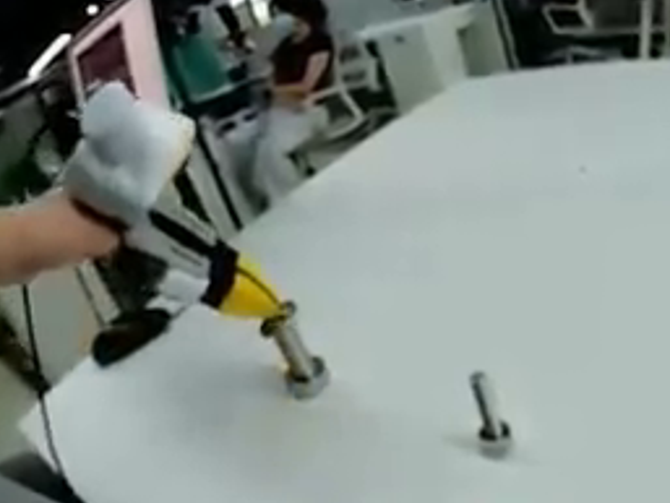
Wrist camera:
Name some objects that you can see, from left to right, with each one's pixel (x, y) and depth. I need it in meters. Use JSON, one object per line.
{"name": "office chair", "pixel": [348, 123], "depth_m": 2.754}
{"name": "white desk", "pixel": [423, 56], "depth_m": 3.605}

